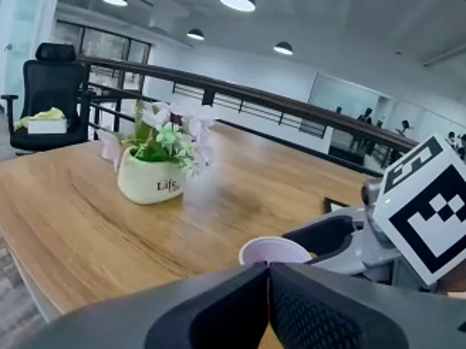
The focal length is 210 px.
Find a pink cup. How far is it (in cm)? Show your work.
Location: (274, 251)
Opposite edges: (238, 252), (304, 249)
Size in pixels = √((304 − 238)² + (252 − 249)²) = 66 px
Real size ≈ 7.5 cm
Depth = focal length × real size ÷ size in pixels = 210 × 7.5 ÷ 66 = 23.9 cm
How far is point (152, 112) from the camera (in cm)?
33.0
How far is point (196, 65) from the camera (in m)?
6.224
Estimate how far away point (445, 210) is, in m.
0.107
